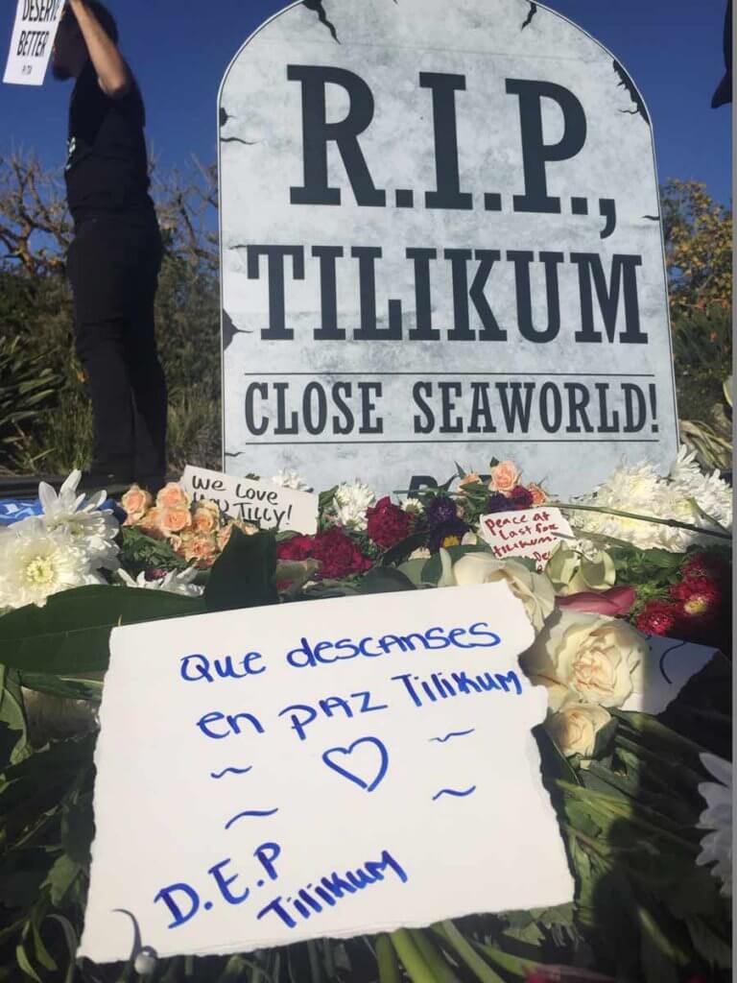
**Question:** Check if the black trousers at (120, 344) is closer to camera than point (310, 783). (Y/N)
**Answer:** N

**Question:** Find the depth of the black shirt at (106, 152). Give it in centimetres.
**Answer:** 407 centimeters

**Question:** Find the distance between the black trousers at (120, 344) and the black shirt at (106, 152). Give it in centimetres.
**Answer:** 69 centimeters

